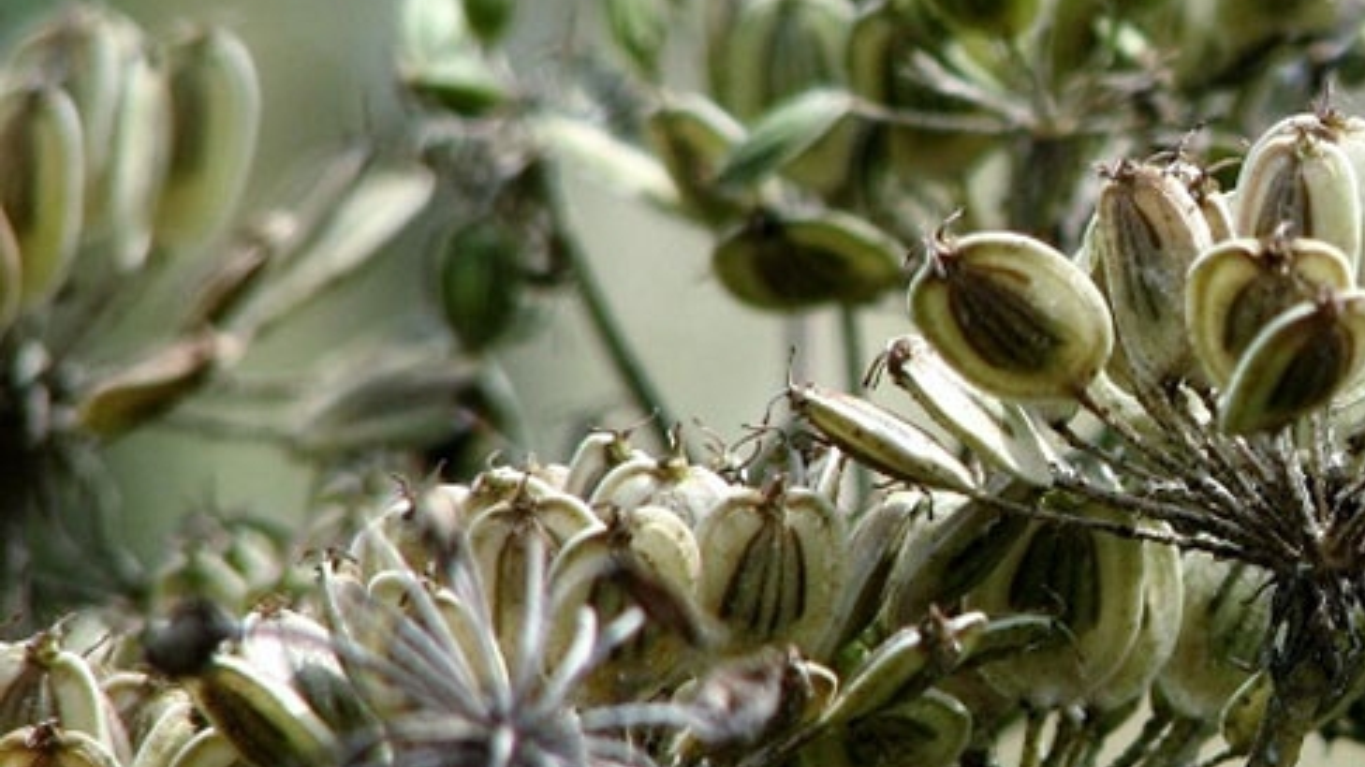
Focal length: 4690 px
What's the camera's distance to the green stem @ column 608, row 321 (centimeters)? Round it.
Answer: 28 centimetres.
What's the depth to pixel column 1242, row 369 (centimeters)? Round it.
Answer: 20 centimetres.
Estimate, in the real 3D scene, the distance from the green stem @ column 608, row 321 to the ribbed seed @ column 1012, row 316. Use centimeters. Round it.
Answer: 7 centimetres.
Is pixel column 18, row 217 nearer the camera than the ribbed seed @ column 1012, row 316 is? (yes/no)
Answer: No.
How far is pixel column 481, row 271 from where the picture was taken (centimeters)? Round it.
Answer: 28 centimetres.
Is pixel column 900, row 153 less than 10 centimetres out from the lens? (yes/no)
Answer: No.
